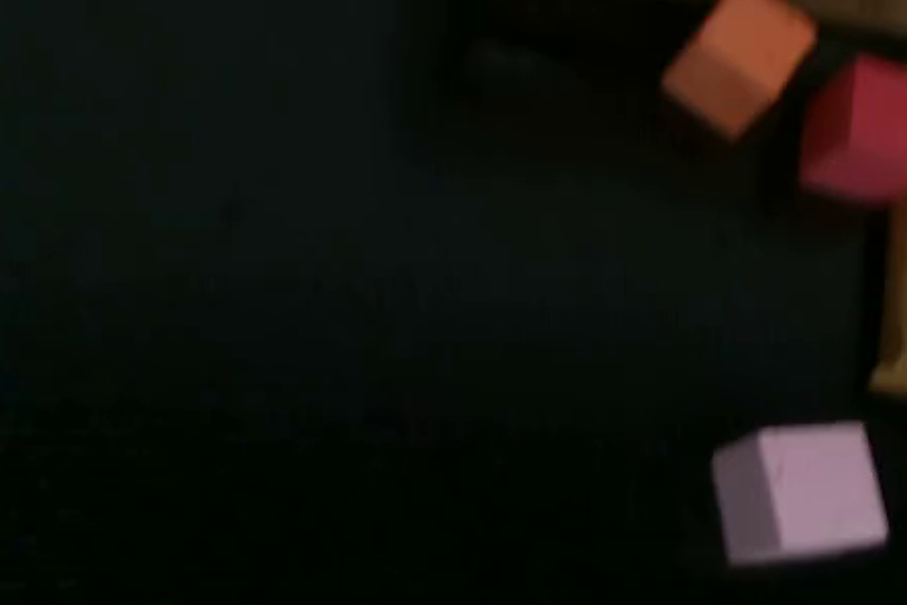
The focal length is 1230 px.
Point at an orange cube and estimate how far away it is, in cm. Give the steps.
Pixel: (728, 76)
Opposite edges: (699, 114), (783, 2)
Apparent size = sqrt((783 - 699)**2 + (114 - 2)**2) = 140 px
True size ~ 5.0 cm
Depth = focal length * true size / apparent size = 1230 * 5.0 / 140 = 43.9 cm
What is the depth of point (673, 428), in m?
0.397
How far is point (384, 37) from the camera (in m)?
0.422
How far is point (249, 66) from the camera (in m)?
0.400
